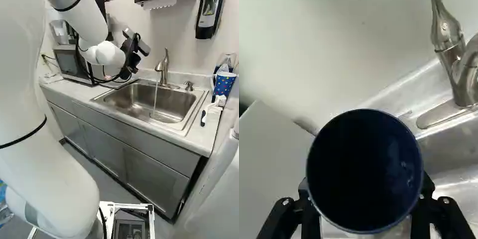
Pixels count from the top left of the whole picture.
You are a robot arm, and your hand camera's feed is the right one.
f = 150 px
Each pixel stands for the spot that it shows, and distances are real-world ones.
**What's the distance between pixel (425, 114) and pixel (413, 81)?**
9.8 cm

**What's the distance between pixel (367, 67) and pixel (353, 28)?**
9.6 cm

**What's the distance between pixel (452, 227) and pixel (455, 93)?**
30.2 cm

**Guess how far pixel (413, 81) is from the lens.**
40.7 cm

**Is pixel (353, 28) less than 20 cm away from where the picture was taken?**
no

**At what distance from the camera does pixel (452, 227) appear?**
8.9 cm

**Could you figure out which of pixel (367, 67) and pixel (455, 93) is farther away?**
pixel (367, 67)

